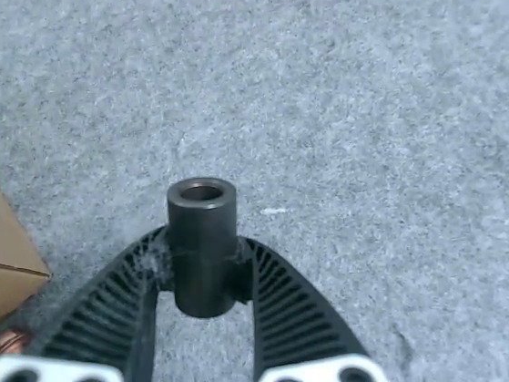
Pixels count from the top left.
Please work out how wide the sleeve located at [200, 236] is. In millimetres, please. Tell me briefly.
19 millimeters
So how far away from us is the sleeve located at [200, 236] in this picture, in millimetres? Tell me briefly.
About 107 millimeters.
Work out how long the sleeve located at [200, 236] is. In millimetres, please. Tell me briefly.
39 millimeters or so.
